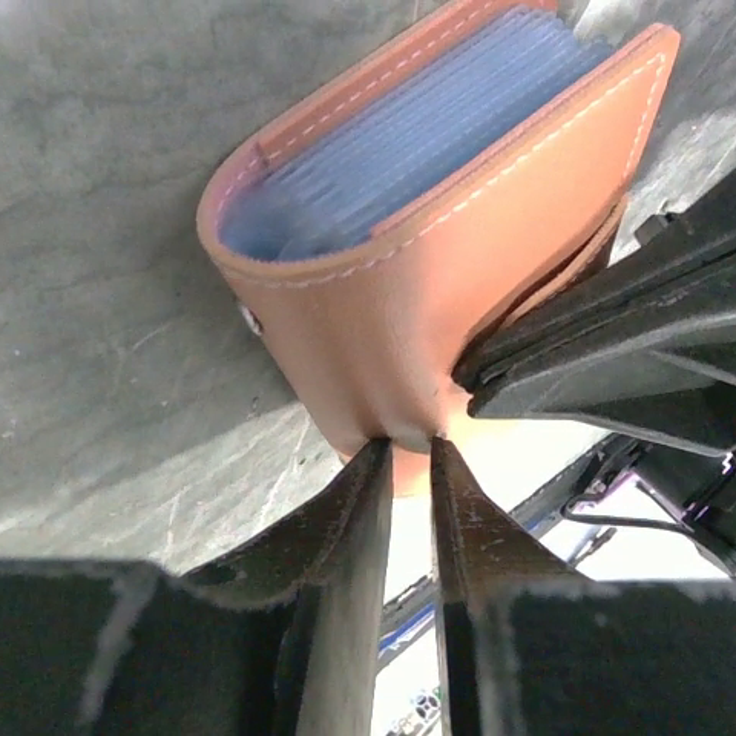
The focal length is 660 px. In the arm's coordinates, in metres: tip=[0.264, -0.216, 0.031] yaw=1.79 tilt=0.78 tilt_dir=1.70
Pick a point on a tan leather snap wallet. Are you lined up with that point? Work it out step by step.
Tan leather snap wallet: at (509, 215)
Where the gripper would land, going straight down: (409, 449)
Gap right in the picture ≈ 0.015 m
Gap up in the picture ≈ 0.064 m
Picture right, in the arm's axes = (cos(yaw), sin(yaw)) = (cos(1.79), sin(1.79)) = (-0.217, 0.976)
Picture up, in the arm's axes = (-sin(yaw), cos(yaw)) = (-0.976, -0.217)
Move = gap right * picture right + gap up * picture up = 0.015 * (-0.217, 0.976) + 0.064 * (-0.976, -0.217) = (-0.066, 0.001) m
Target = tip + move = (0.264, -0.216) + (-0.066, 0.001) = (0.198, -0.215) m
Distance to move = sqrt((-0.066)^2 + 0.001^2) = 0.066 m
Lined up (within 0.02 m)? 0.066 >= 0.02, so no
